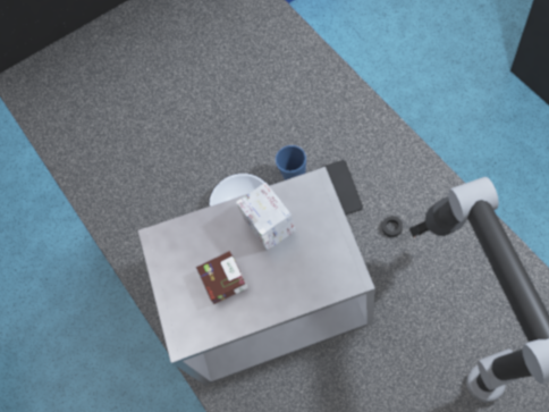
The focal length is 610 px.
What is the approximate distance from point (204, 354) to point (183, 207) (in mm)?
401

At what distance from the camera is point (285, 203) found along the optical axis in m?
1.286

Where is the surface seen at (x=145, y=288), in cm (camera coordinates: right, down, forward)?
(-31.4, 20.5, 153.4)

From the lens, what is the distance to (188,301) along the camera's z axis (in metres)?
1.222

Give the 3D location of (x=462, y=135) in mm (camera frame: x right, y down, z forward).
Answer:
(832, -313, 2653)

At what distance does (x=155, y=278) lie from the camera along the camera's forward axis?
125.2 centimetres

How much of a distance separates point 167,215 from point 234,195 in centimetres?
18.0

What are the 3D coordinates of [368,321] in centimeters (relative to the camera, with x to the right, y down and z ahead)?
(21.5, 26.7, 138.2)

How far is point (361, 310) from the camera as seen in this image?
141.2 centimetres

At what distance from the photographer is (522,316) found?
0.896 m

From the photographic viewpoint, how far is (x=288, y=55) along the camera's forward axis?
1.792 metres

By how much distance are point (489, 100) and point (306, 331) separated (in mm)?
1764

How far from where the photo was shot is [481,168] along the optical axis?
8.431ft

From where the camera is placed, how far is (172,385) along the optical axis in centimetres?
235.6

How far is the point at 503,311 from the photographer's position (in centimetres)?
137.8

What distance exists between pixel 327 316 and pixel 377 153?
18.33 inches

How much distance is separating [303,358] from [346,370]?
104 mm
